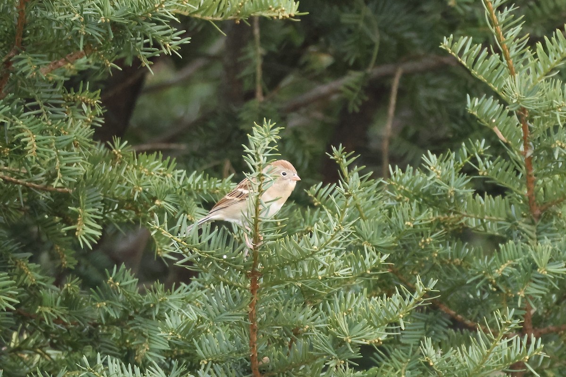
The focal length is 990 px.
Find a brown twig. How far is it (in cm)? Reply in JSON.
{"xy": [371, 74], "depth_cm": 125.3}
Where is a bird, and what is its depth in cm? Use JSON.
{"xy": [242, 196], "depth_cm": 98.3}
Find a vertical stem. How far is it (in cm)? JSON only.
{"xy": [389, 124], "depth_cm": 123.0}
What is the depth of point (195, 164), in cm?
118.8
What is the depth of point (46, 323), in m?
0.836
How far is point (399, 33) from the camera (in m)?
1.241
